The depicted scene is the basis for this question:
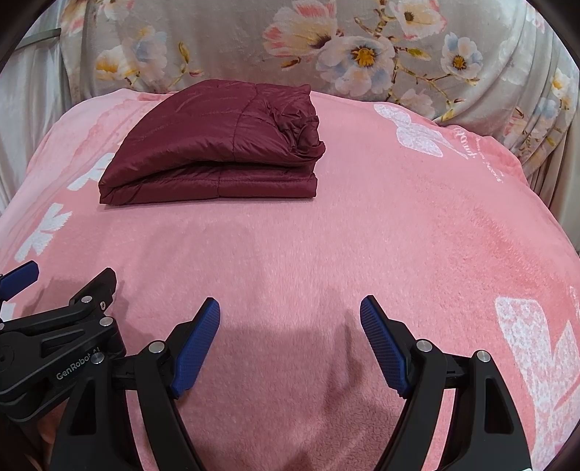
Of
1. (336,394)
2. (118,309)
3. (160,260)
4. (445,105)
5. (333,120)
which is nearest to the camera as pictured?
(336,394)

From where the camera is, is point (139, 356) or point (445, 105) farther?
point (445, 105)

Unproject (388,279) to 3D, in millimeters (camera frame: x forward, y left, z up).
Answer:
(160, -76, -34)

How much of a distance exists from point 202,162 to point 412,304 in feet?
0.74

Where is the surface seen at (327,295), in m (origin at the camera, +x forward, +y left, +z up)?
(0.149, -0.025, -0.041)

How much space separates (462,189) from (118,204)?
481 millimetres

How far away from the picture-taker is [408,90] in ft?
1.66

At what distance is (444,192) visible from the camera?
0.27 metres

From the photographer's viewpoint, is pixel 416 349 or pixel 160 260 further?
pixel 160 260

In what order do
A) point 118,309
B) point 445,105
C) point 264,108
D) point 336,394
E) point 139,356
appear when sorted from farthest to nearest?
point 445,105 → point 264,108 → point 118,309 → point 336,394 → point 139,356

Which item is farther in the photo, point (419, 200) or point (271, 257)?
point (419, 200)

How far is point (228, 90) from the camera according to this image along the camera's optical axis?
0.27 metres

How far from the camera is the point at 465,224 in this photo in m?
0.22

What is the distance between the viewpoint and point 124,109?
0.41 metres

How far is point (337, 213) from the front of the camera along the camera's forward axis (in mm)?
213

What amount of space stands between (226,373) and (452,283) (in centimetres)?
19.0

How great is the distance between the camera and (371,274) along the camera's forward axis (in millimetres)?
164

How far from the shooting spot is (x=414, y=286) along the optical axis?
0.515 ft

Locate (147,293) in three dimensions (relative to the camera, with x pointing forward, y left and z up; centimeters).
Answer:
(13.7, 10.3, -4.1)

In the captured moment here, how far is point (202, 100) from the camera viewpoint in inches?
9.44

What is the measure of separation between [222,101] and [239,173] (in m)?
0.11

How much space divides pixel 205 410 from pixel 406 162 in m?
0.40

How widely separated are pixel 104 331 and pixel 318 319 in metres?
0.12
